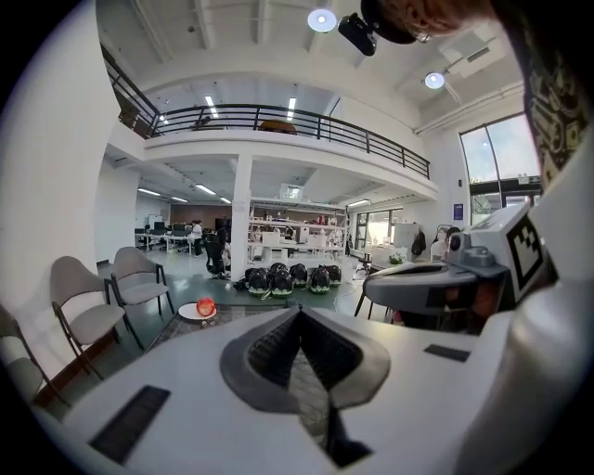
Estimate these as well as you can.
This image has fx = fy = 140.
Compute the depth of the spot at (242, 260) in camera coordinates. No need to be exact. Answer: Approx. 237 cm
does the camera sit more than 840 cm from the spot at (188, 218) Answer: No
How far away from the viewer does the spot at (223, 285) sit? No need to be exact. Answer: Approx. 225 cm
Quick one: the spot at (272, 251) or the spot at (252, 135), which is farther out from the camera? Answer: The spot at (272, 251)
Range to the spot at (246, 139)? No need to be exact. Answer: Approx. 216 cm
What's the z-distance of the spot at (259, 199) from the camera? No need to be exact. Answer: Approx. 243 cm
